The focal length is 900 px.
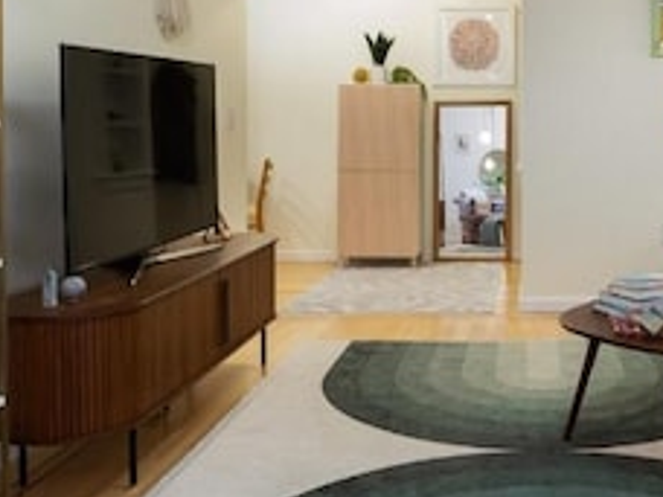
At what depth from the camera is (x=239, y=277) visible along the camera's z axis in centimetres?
407

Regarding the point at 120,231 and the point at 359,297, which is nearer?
the point at 120,231

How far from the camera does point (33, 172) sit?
11.8 ft

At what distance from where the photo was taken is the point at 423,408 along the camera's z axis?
383cm

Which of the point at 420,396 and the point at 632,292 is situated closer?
the point at 632,292

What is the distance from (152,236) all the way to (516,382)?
165 cm

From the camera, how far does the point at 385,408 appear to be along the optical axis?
3.86 m

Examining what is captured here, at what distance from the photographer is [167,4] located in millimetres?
4507

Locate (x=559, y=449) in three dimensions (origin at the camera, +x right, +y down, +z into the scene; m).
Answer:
(0.83, 0.72, 3.27)

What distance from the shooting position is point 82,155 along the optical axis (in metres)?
3.27

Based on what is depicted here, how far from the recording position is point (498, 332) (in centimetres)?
498

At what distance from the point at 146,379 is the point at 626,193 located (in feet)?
9.73

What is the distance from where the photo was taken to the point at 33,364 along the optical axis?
3079 mm

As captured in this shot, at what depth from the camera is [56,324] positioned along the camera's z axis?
3.04m

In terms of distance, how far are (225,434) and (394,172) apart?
389cm

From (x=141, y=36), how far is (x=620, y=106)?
259cm

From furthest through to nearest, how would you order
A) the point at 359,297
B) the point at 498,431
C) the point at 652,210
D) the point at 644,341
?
the point at 359,297
the point at 652,210
the point at 498,431
the point at 644,341

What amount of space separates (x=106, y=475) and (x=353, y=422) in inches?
34.2

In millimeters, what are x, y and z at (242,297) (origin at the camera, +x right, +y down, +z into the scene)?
(-339, 194, 4123)

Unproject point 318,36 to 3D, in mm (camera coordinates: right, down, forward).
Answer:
(-87, -1790, 7648)

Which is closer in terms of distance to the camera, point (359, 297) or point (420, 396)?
point (420, 396)

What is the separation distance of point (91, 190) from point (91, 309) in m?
0.48

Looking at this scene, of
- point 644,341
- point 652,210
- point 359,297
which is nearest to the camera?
point 644,341
